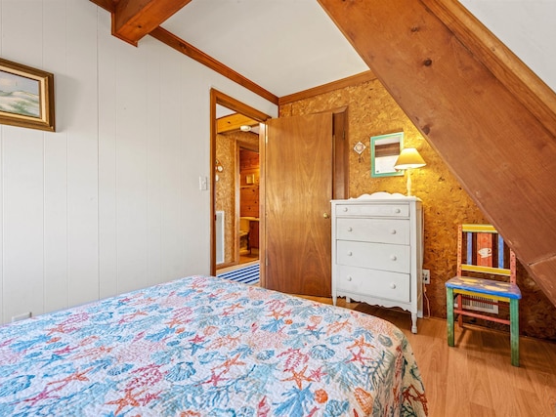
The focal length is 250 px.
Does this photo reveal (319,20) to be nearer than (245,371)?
No

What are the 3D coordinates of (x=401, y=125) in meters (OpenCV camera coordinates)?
(1.24, -0.83, 2.46)

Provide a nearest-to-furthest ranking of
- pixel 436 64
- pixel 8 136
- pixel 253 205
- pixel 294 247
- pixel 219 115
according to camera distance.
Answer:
pixel 436 64 < pixel 8 136 < pixel 294 247 < pixel 219 115 < pixel 253 205

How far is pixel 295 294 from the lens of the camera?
118 inches

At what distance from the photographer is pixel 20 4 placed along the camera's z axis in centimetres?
150

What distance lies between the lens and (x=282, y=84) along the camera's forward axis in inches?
117

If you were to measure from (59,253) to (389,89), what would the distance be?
1.97 m

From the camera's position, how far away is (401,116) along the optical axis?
2448 mm

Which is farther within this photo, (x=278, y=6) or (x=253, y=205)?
(x=253, y=205)

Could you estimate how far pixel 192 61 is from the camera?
235 cm

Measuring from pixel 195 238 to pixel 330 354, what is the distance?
1.84 metres

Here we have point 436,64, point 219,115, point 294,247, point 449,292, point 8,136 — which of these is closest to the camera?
point 436,64

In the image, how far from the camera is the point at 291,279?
3.00 meters

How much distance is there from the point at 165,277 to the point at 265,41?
217cm

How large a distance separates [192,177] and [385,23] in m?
1.93

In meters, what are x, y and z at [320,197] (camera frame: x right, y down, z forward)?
(0.49, -0.12, 2.85)

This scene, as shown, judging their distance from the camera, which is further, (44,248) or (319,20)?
(319,20)

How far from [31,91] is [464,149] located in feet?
6.91

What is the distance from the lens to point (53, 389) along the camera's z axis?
62 cm

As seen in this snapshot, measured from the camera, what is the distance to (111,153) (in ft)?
5.99

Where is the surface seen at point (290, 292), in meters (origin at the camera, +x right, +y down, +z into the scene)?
(0.16, 1.01, 3.02)

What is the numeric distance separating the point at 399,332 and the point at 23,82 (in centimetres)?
226

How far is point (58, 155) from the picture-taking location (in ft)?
5.26
